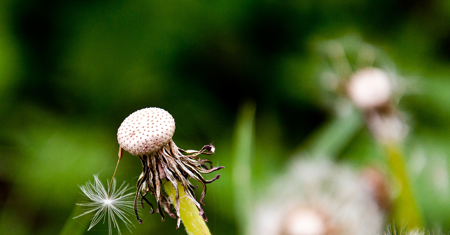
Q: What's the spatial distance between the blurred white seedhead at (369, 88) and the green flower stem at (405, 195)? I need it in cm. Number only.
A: 3.3
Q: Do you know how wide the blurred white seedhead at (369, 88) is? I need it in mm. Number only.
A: 10
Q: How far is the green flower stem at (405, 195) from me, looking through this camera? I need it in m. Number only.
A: 0.110
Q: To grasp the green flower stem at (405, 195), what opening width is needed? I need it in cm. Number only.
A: 0.4
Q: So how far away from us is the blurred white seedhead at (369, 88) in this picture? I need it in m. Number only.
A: 0.135
